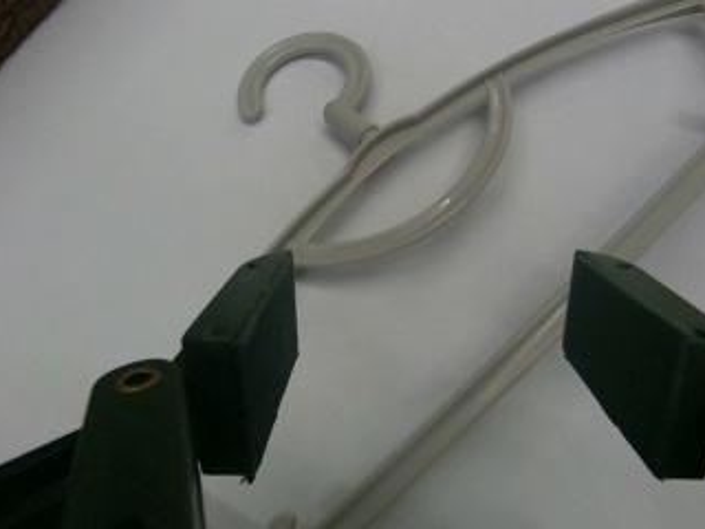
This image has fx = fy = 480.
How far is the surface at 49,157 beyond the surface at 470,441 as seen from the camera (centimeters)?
roughly 7.5 centimeters
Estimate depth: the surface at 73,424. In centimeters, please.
roughly 19.1 centimeters
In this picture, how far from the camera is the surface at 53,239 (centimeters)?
roughly 22.3 centimeters
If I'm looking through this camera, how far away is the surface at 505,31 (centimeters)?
roughly 22.8 centimeters
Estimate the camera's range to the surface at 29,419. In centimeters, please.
roughly 19.4 centimeters
